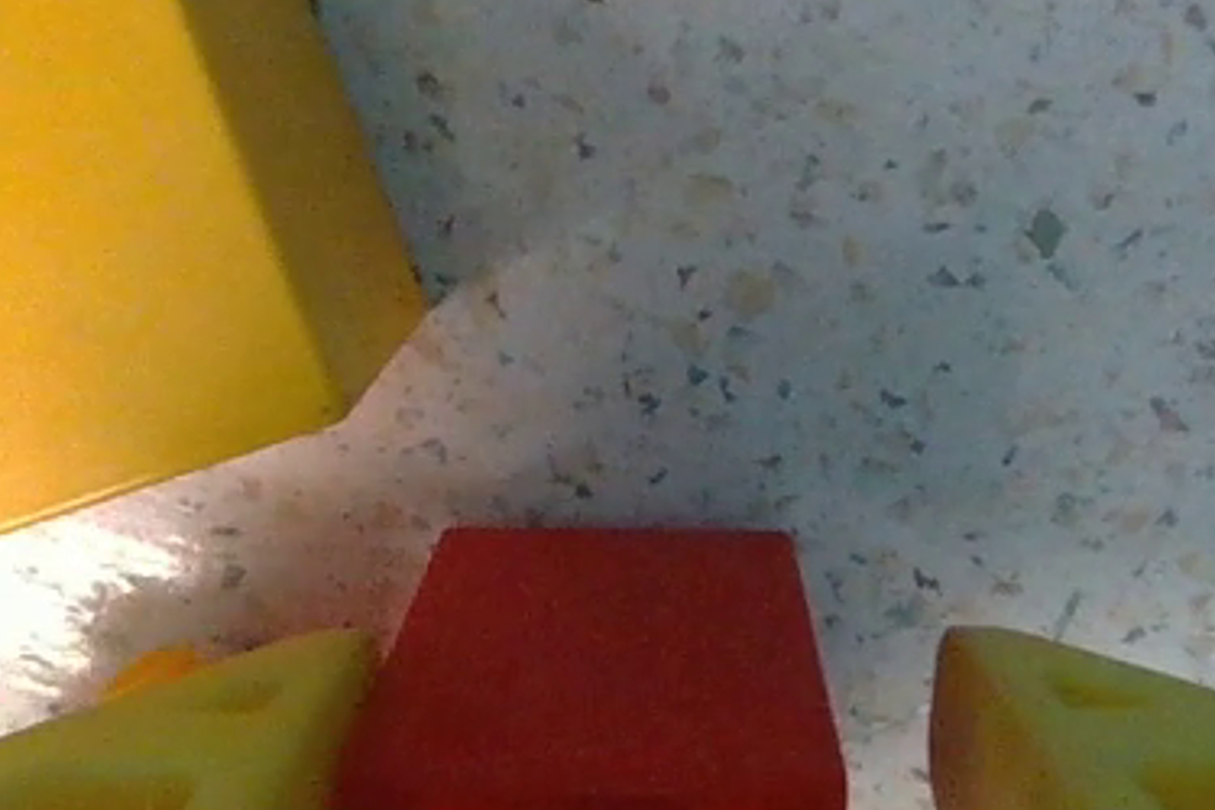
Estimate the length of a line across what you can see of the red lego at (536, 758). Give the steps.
True span ≈ 3.2 cm
Endpoints: (338, 758), (840, 758)
Span in the image = 840 - 338 = 502 px
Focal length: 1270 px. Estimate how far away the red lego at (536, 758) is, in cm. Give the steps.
Depth = focal length * true span / span in the image = 1270 * 3.2 / 502 = 8.1 cm
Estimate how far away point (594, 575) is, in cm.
10.6
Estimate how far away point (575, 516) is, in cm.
12.0
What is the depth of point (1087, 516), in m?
0.118
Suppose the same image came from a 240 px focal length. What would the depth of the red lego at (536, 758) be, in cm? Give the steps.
Depth = focal length * true span / span in the image = 240 * 3.2 / 502 = 1.5 cm
